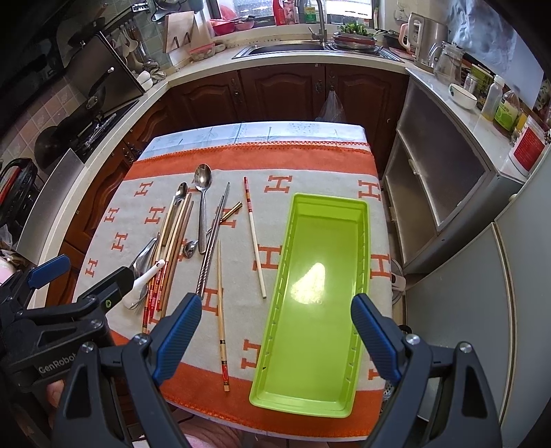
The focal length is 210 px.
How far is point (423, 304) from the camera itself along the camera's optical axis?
62.6 centimetres

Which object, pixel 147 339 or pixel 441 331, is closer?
pixel 147 339

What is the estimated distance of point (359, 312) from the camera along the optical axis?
4.22 inches

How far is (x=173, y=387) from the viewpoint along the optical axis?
0.234 metres

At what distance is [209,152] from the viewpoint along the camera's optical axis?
18.56 inches

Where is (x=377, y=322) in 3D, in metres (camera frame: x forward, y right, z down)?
(0.089, 0.050, 0.041)

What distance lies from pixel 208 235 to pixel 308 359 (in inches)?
10.13

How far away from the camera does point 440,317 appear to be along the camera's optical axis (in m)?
0.491

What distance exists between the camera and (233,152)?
45.6cm

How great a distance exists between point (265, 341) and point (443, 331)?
24.20 inches

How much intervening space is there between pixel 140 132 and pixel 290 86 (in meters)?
0.659

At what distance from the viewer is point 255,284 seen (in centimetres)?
30.6

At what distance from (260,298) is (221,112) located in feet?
3.077

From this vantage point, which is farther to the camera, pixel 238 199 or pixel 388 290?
pixel 238 199

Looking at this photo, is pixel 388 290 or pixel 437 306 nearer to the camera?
pixel 388 290

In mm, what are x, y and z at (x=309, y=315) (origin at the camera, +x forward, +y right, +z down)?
(272, 45, 107)

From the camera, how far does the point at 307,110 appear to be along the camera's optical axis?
84.5 cm

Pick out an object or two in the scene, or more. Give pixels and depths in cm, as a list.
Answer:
- empty green tray (320, 296): 28.3 cm
